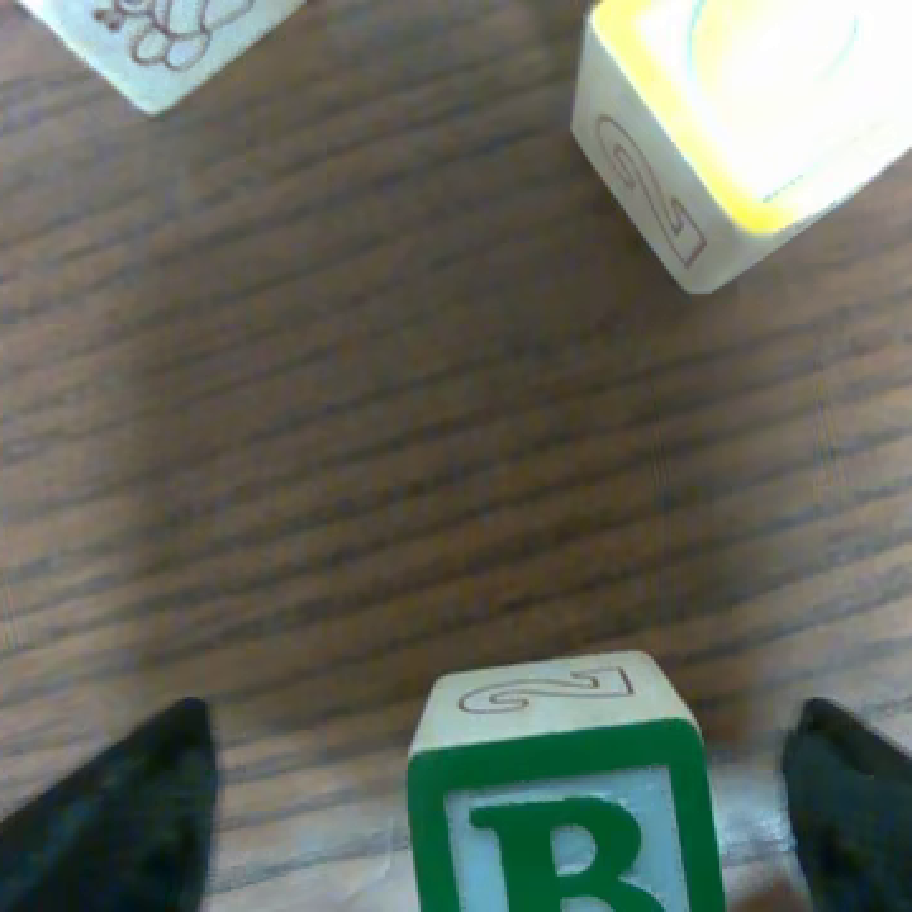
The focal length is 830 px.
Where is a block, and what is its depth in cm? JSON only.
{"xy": [558, 768], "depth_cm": 8.2}
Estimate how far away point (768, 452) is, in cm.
11.2
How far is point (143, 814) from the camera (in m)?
0.081
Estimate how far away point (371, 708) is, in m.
0.113
